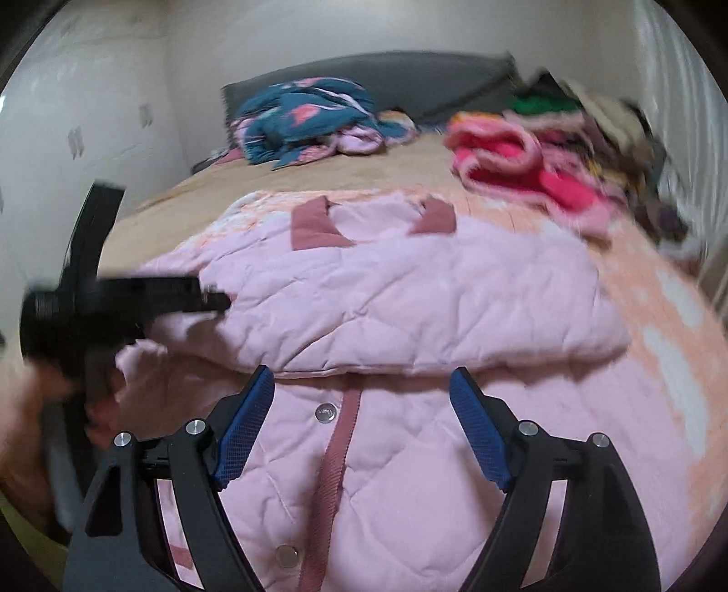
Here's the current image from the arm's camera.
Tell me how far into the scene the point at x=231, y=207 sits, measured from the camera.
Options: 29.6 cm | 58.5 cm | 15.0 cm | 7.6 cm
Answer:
58.5 cm
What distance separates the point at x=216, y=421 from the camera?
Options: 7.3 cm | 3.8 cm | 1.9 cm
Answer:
7.3 cm
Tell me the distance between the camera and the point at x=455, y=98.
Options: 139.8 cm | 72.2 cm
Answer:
139.8 cm
